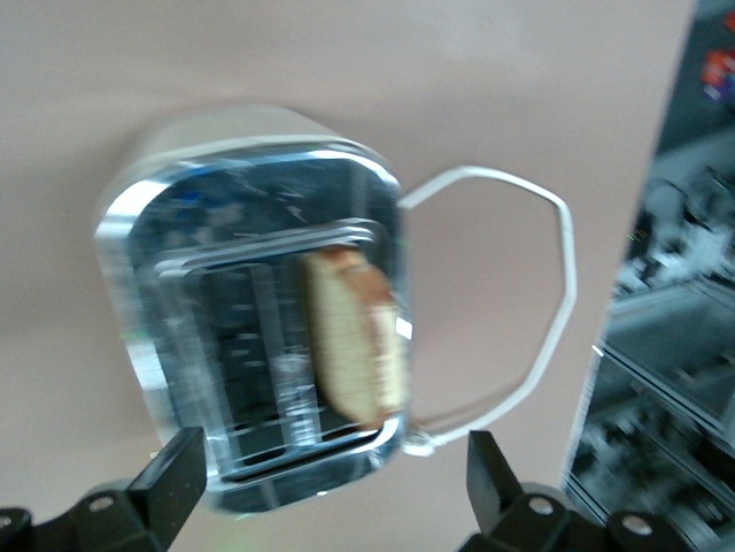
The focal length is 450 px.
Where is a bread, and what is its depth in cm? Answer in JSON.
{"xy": [355, 339], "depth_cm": 23.6}
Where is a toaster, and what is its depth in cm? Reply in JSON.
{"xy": [229, 345], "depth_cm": 24.7}
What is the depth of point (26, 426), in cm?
40.7
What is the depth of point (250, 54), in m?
0.349
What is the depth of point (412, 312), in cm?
52.0
